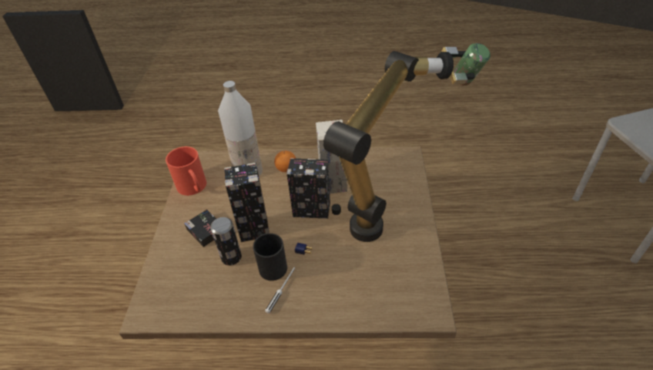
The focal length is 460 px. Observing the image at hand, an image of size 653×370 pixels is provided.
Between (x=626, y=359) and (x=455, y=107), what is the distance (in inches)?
62.98

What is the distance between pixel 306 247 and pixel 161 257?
1.251ft

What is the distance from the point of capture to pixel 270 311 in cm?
107.5

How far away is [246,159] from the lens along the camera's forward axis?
1.339 metres

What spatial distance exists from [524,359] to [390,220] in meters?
0.877

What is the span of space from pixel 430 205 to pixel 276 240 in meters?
0.452

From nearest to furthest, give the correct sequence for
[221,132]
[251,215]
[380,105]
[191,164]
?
[380,105] < [251,215] < [191,164] < [221,132]

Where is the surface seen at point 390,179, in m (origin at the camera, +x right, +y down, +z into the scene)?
(0.188, -0.015, 1.376)

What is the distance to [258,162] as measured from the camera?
138.1 cm

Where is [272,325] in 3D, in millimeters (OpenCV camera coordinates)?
(-122, 320, 1057)

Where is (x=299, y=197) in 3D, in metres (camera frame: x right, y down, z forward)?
(-0.070, 0.034, 1.228)

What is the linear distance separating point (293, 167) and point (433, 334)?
20.41 inches

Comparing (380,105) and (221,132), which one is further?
(221,132)

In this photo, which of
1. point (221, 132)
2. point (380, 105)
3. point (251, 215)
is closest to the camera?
point (380, 105)

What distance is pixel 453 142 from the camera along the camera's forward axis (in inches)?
101.06

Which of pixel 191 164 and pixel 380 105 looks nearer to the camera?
pixel 380 105

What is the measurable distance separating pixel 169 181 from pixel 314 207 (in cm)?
143.6

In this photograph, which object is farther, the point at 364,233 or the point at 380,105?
the point at 364,233

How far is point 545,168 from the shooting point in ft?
7.849

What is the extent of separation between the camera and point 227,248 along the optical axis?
3.699 feet

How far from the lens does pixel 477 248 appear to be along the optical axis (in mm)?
2051

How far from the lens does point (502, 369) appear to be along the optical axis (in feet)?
5.472

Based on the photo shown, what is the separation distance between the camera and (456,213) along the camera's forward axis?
220.0 cm
